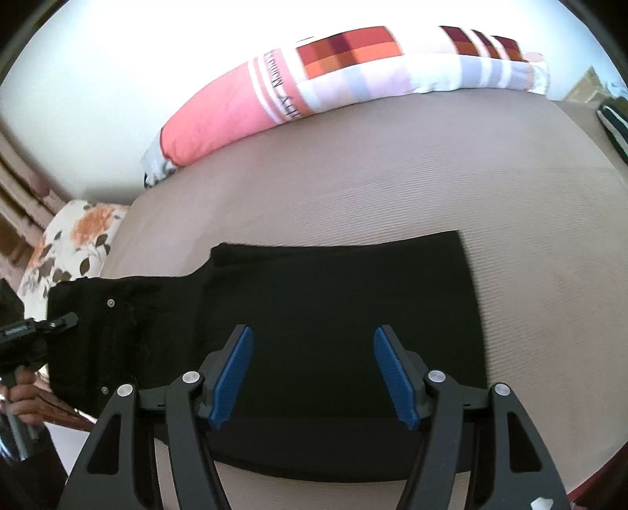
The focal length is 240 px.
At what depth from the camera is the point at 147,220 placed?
0.46 m

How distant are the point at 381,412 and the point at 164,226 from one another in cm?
46.5

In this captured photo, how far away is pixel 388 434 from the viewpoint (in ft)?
0.45

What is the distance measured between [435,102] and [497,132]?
0.411ft

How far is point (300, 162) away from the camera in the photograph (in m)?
0.33

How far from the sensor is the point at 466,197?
213 millimetres

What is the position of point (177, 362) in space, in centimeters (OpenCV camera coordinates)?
(-15.4, 11.0, 23.2)

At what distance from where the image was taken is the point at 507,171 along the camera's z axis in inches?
8.10

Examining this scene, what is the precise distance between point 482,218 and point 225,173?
16.16 inches

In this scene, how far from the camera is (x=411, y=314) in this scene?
0.582ft

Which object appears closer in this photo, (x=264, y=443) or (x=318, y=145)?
(x=264, y=443)

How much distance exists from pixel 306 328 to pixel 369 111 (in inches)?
14.36

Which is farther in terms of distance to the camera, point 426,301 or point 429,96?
point 429,96

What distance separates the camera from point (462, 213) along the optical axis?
0.21 m

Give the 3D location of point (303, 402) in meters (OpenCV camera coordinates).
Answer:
(-0.007, 0.110, 0.174)

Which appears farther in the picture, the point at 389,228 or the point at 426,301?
the point at 389,228

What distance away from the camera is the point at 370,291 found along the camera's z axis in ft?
0.65
